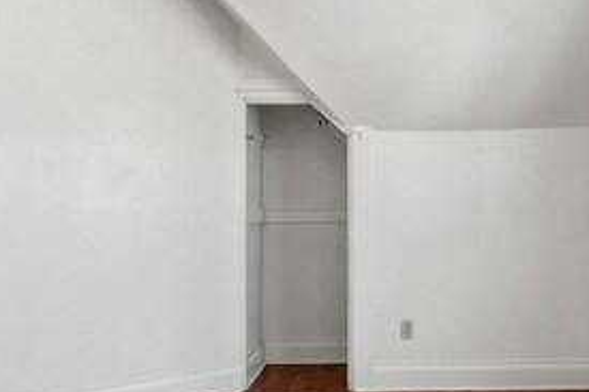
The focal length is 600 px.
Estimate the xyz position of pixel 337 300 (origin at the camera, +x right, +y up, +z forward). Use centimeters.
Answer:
(33, -79, 442)

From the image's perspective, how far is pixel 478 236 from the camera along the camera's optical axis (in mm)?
3503

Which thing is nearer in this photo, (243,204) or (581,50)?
(581,50)

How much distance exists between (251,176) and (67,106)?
4.31 feet

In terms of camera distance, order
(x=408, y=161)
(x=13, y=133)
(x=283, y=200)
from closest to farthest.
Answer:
(x=13, y=133), (x=408, y=161), (x=283, y=200)

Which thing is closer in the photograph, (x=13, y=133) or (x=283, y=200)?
(x=13, y=133)

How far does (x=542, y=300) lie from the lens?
341 cm

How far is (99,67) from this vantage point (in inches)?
128

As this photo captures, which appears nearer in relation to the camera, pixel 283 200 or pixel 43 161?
pixel 43 161

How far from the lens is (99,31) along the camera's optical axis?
3.26 meters

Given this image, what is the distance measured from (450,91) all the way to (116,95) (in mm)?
1791

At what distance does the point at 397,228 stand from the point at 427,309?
0.52 metres

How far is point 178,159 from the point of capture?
11.3ft

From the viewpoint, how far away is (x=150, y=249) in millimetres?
3331

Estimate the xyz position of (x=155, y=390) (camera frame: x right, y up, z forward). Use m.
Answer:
(-0.73, -1.05, 3.25)

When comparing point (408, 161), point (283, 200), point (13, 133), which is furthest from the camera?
point (283, 200)

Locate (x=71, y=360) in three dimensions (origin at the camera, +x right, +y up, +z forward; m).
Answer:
(-1.09, -0.83, 3.09)

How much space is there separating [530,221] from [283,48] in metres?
1.74

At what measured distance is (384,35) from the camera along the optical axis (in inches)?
125

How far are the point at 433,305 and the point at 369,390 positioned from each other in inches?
25.1

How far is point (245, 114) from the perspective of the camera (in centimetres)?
369

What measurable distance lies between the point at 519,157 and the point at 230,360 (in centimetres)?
210

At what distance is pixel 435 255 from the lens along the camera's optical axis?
3.53 meters
